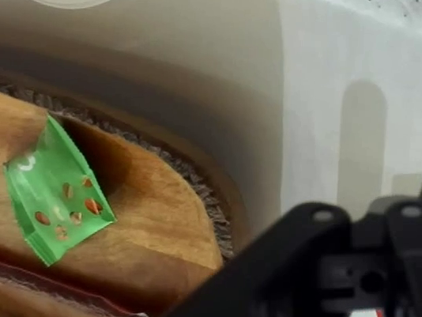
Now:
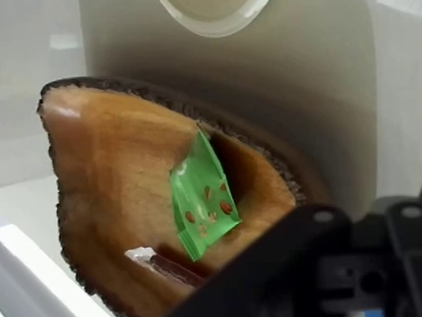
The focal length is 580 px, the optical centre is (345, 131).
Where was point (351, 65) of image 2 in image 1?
[252, 50]
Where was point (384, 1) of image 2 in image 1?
out of view
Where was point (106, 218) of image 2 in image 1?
out of view
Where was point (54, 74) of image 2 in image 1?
out of view
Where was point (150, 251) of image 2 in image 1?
out of view
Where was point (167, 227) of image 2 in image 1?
[1, 226]
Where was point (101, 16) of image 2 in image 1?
out of view
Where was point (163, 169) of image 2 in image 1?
out of view
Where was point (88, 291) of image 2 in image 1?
out of view
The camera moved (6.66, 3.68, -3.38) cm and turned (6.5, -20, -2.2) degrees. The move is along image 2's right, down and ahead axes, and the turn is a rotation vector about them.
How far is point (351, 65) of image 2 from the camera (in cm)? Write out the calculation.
Match in image 1: (252, 50)
Lens distortion: small
Corrected for the turn = (252, 50) rotated by (-6.5, 20, 2.2) degrees = (459, 117)
Disparity in x = 459 − 351 = 108 px
Pixels from centre = 459 − 345 = 114 px
Depth = (focal length × move right − pixels from centre × move ahead) / disparity = (580 × 6.66 − 114 × (-3.38)) / 108 = (3862.8 − (-385.32)) / 108 = 4248.12 / 108 = 39.3 cm
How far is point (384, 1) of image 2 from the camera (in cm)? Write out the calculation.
Match in image 1: out of view, so can't triangulate
Depth ≈ 36.6 cm
